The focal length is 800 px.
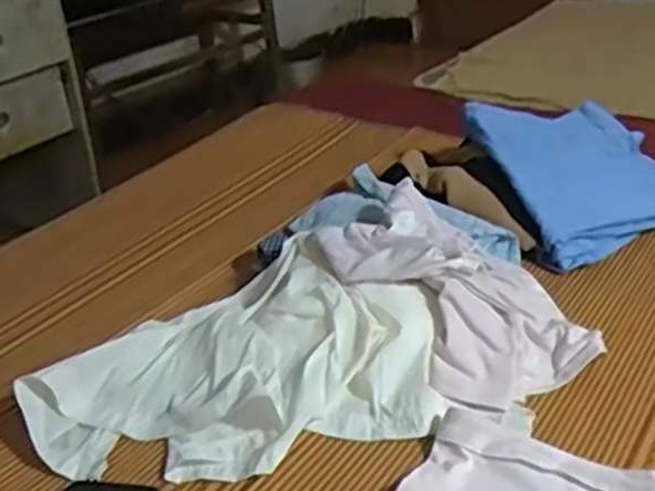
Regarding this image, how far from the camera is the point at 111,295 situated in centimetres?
94.9

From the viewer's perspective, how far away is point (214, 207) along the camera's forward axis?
3.694 feet

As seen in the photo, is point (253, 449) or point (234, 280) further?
point (234, 280)

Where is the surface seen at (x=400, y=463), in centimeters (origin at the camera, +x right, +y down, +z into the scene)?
(5.9, 17.8, 65.0)

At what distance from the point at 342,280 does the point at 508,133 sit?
40.5 cm

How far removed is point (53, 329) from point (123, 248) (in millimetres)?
202

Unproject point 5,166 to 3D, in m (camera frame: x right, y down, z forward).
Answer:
(-0.681, -0.166, 1.719)

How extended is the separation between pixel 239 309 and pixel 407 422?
217 mm

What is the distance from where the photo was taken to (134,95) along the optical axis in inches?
92.71

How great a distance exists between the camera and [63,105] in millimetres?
1742

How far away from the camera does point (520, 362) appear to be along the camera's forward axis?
72.7 cm

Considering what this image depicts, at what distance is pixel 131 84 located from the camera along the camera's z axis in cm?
227.7

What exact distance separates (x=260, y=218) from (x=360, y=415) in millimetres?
463

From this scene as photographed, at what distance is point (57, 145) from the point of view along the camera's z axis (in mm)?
1792

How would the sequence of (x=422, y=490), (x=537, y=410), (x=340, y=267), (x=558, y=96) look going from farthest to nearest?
(x=558, y=96) → (x=340, y=267) → (x=537, y=410) → (x=422, y=490)

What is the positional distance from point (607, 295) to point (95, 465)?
1.824 ft

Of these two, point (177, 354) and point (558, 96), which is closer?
point (177, 354)

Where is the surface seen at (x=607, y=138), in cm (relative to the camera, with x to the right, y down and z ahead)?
(38.7, -14.7, 108.8)

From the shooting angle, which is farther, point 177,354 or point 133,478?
point 177,354

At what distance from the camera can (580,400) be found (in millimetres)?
710

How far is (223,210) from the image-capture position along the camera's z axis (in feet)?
3.642

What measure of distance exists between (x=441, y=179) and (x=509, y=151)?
98 millimetres

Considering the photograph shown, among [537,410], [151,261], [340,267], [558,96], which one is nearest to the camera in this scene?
[537,410]
